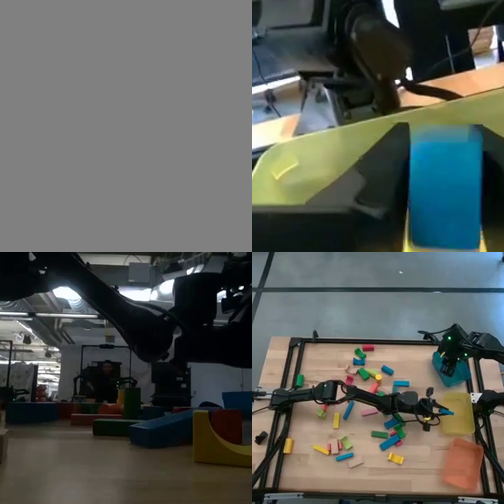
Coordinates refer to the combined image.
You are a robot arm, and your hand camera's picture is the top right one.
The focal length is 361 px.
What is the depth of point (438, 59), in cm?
62.3
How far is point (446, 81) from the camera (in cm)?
42.8
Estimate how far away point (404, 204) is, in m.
0.081
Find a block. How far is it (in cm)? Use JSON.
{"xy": [444, 183], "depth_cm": 7.8}
